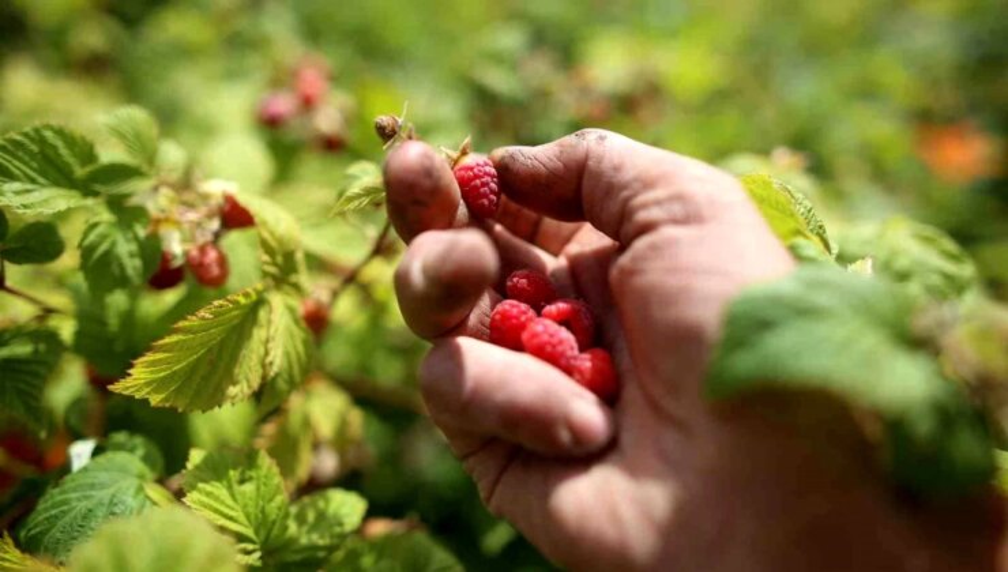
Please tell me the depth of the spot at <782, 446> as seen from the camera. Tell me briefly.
The camera is 24.6 centimetres from the spot at <782, 446>.
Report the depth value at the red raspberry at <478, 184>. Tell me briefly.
29.9 centimetres, roughly.
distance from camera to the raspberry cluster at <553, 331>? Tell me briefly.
Roughly 28.6 centimetres.
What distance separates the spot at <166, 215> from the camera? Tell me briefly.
About 33.1 centimetres.
